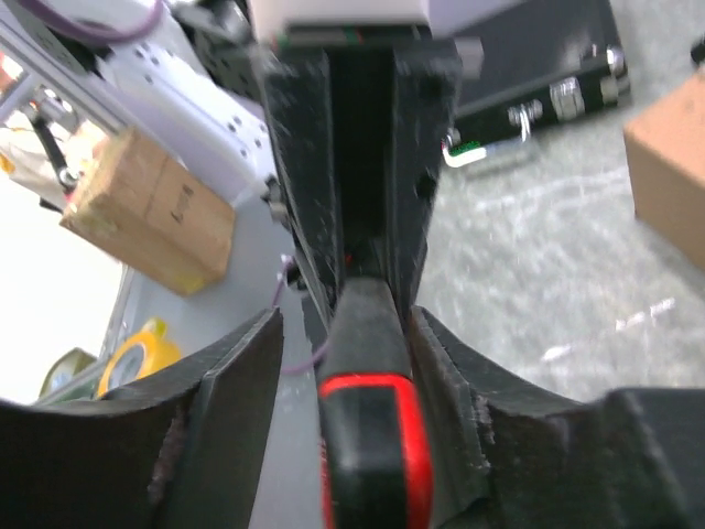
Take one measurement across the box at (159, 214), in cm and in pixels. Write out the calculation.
True size: about 18.0 cm
Edge pixels: (130, 265), (186, 171)
Size in the image = sqrt((186 - 130)^2 + (265 - 171)^2) = 109 px
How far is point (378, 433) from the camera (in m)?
0.081
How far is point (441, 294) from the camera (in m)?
0.458
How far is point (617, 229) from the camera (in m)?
0.391
